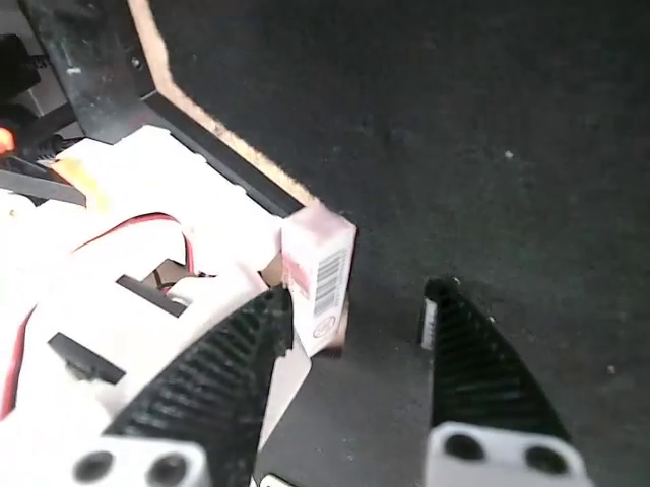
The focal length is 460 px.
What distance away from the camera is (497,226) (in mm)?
111

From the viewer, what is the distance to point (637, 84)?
0.263 ft

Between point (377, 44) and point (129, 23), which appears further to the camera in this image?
point (129, 23)

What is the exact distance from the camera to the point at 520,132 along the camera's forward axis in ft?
0.311

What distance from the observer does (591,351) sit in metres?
0.120

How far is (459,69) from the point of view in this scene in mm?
93

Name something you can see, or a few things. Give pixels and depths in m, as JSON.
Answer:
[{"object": "small barcoded box", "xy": [318, 274], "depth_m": 0.135}]

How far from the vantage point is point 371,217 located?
12.9cm

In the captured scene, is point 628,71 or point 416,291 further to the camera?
point 416,291

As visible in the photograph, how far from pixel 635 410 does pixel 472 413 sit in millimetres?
72

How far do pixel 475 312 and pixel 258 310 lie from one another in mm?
55

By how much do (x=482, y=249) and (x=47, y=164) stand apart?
5.43 inches

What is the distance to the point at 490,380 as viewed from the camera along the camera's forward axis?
0.093m

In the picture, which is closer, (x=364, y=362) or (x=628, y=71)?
(x=628, y=71)

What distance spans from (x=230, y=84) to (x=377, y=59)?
4.4 cm

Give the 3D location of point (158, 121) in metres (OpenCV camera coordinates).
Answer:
(-0.050, -0.036, 0.145)

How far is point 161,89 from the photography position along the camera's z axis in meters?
0.141

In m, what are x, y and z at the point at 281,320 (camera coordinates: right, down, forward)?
(-0.010, 0.022, 0.121)
